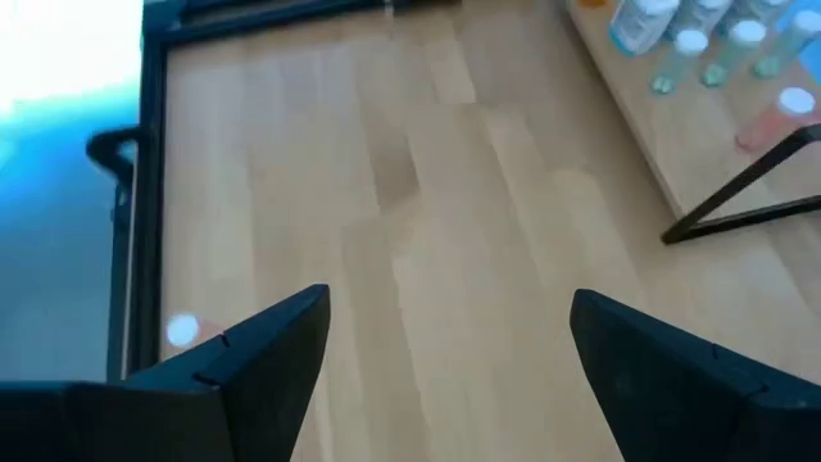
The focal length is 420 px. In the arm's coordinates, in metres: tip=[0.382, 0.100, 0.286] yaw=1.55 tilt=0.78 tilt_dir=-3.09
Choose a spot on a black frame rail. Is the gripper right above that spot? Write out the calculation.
Black frame rail: at (690, 226)
Going straight down, the gripper lands at: (450, 389)
Offset right in the picture ≈ 0.223 m
Offset up in the picture ≈ 0.135 m
Picture right, in the arm's axes = (cos(yaw), sin(yaw)) = (cos(1.55), sin(1.55)) = (0.021, 1.000)
Picture up, in the arm's axes = (-sin(yaw), cos(yaw)) = (-1.000, 0.021)
Move = offset right × picture right + offset up × picture up = 0.223 × (0.021, 1.000) + 0.135 × (-1.000, 0.021) = (-0.130, 0.226) m
Target = tip + move = (0.382, 0.100) + (-0.130, 0.226) = (0.252, 0.326) m
Distance to move = √((-0.130)² + 0.226²) = 0.261 m
Lined up (within 0.02 m)? 0.261 ≥ 0.02, so no
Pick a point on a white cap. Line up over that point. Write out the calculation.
White cap: at (690, 39)
Going straight down, the gripper lands at: (450, 389)
Offset right in the picture ≈ 0.232 m
Offset up in the picture ≈ 0.295 m
Picture right, in the arm's axes = (cos(yaw), sin(yaw)) = (cos(1.55), sin(1.55)) = (0.021, 1.000)
Picture up, in the arm's axes = (-sin(yaw), cos(yaw)) = (-1.000, 0.021)
Move = offset right × picture right + offset up × picture up = 0.232 × (0.021, 1.000) + 0.295 × (-1.000, 0.021) = (-0.290, 0.238) m
Target = tip + move = (0.382, 0.100) + (-0.290, 0.238) = (0.092, 0.338) m
Distance to move = √((-0.290)² + 0.238²) = 0.375 m
Lined up already (within 0.02 m)? 0.375 ≥ 0.02, so no
